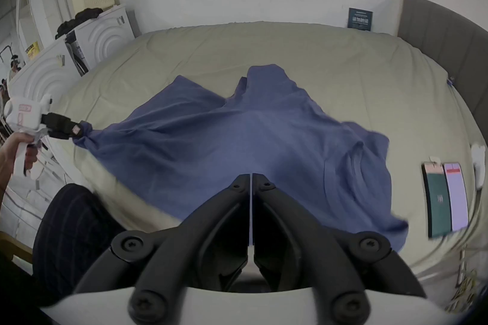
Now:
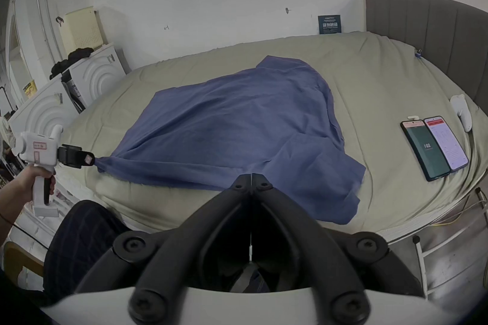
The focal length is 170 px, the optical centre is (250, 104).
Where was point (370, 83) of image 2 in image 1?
[399, 104]
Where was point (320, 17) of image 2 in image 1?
[351, 10]
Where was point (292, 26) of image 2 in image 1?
[319, 13]
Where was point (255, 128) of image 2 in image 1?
[266, 138]
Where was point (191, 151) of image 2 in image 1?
[187, 153]
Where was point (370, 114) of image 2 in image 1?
[395, 144]
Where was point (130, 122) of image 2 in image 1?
[128, 98]
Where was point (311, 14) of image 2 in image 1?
[342, 4]
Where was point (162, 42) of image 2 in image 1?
[176, 8]
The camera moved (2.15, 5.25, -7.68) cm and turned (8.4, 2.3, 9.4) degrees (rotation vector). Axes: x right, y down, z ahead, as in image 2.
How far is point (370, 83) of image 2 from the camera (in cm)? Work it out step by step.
Match in image 1: (399, 104)
Lens distortion: too large to triangulate
Depth ≈ 45.0 cm
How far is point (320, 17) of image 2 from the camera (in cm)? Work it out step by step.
Match in image 1: (351, 10)
Lens distortion: too large to triangulate
Depth ≈ 108.4 cm
